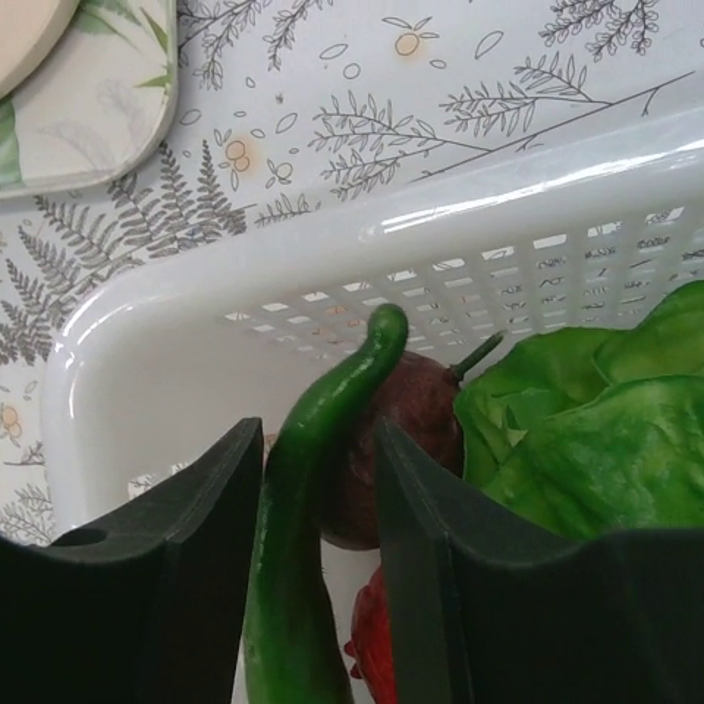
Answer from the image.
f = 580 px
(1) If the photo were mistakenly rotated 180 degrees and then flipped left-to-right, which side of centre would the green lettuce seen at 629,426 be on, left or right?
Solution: right
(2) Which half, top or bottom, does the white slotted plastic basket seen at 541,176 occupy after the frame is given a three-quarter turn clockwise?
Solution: top
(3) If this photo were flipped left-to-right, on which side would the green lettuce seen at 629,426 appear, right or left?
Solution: left
